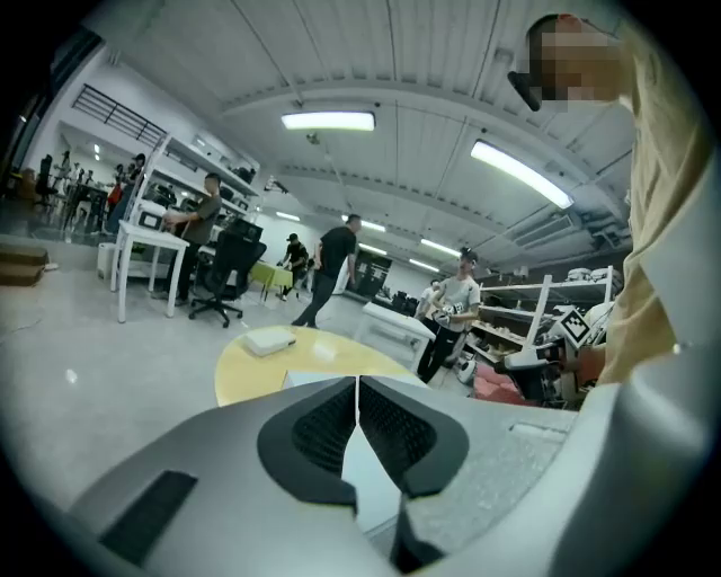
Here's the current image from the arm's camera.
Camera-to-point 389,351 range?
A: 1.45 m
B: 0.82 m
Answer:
A
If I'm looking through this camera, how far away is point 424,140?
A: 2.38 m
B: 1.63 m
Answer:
B
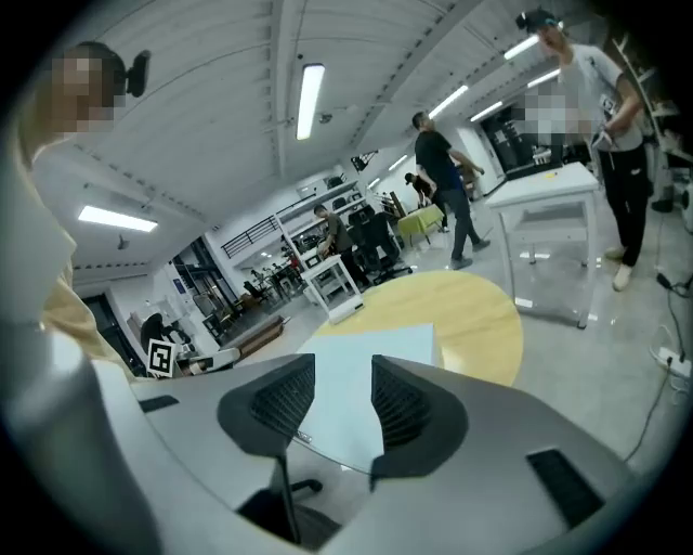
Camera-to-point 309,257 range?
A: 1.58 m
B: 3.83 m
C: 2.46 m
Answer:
C
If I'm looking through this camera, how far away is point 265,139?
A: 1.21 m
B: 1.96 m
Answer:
B
